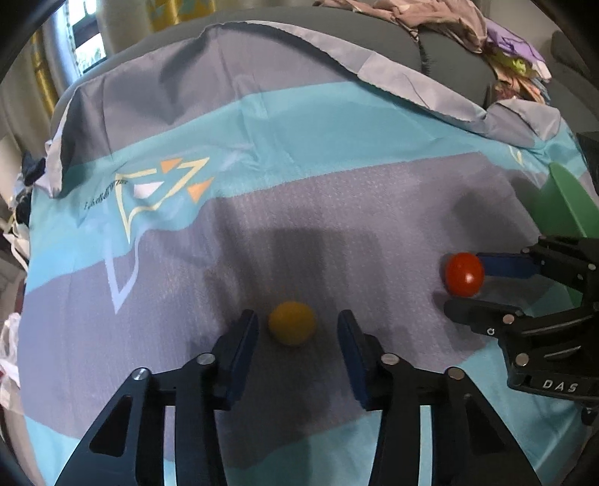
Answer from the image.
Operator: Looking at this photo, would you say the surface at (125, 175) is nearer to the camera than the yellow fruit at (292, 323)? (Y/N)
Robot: N.
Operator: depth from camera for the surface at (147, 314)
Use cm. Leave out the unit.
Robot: 13.2
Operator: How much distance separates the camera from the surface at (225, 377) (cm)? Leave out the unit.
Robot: 7.0
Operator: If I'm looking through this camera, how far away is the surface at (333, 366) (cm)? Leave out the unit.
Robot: 12.2
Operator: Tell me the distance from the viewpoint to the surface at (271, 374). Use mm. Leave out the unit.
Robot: 116
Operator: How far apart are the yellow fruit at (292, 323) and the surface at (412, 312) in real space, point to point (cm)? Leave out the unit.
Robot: 8.0
